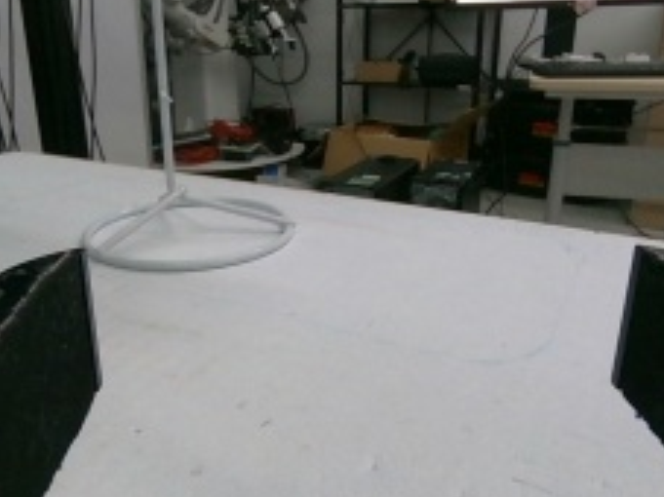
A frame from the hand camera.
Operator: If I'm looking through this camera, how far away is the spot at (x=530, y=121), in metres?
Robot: 2.708 metres.
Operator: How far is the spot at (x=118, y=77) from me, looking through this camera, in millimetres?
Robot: 2390 millimetres.
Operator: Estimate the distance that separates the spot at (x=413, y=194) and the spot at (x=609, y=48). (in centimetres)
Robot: 160.0 centimetres.
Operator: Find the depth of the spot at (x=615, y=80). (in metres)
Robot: 1.325 metres.
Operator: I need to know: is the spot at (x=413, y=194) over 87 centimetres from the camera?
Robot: Yes.
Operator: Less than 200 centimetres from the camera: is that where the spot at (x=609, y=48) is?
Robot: No.
